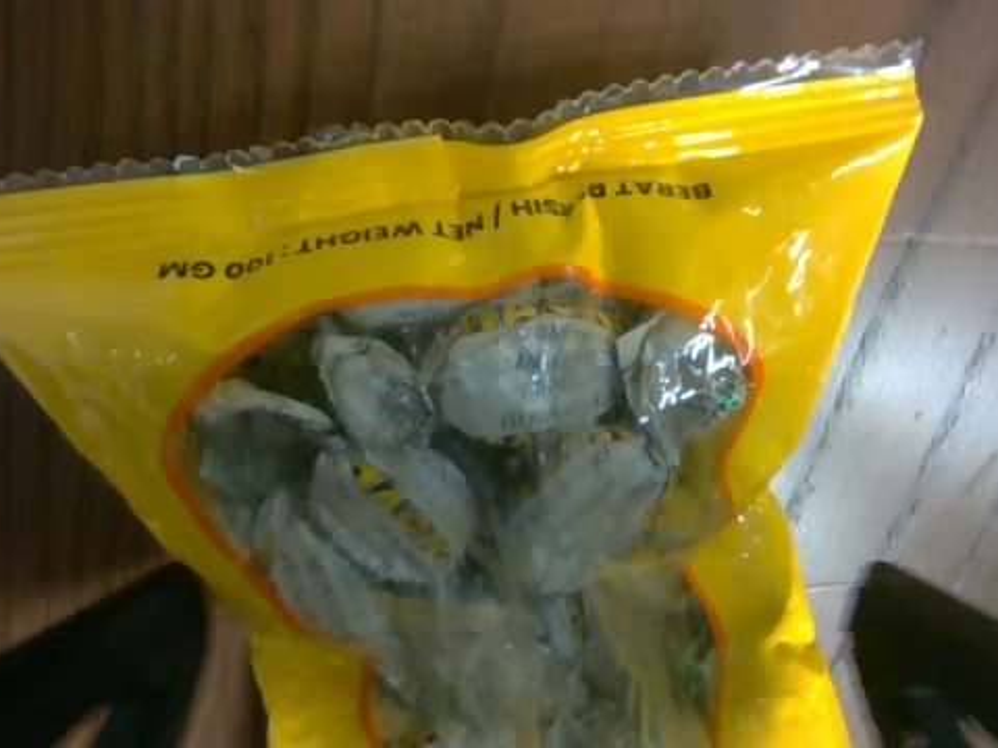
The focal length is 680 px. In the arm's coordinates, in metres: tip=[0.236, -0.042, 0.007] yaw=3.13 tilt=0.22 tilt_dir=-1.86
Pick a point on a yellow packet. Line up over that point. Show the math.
Yellow packet: pixel (423, 354)
Going straight down, the gripper lands at: (524, 618)
Offset right in the picture ≈ -0.012 m
Offset up in the picture ≈ 0.039 m
Picture right, in the arm's axes = (cos(yaw), sin(yaw)) = (cos(3.13), sin(3.13)) = (-1.000, 0.012)
Picture up, in the arm's axes = (-sin(yaw), cos(yaw)) = (-0.012, -1.000)
Move = offset right × picture right + offset up × picture up = -0.012 × (-1.000, 0.012) + 0.039 × (-0.012, -1.000) = (0.012, -0.039) m
Goal = tip + move = (0.236, -0.042) + (0.012, -0.039) = (0.248, -0.081) m
Distance to move = √(0.012² + (-0.039)²) = 0.041 m
Lined up before the move (within 0.02 m)? 0.041 ≥ 0.02, so no
